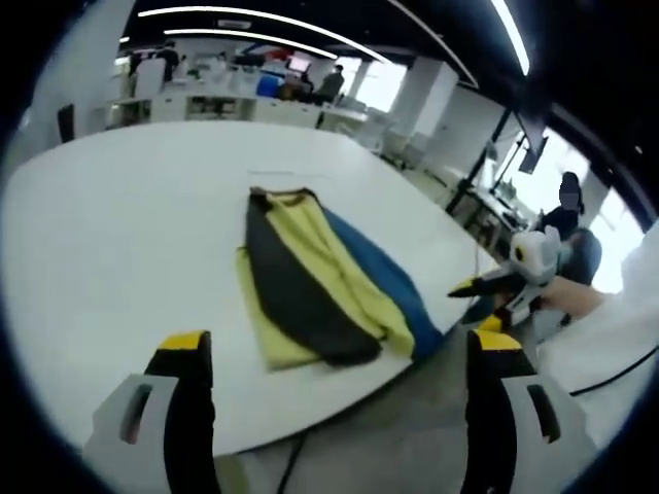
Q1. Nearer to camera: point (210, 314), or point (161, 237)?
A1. Point (210, 314) is nearer.

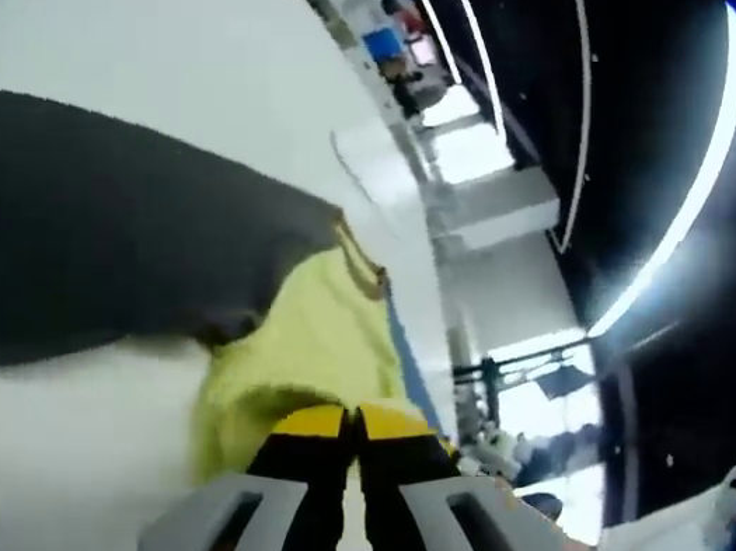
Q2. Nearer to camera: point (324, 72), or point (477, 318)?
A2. Point (324, 72) is nearer.

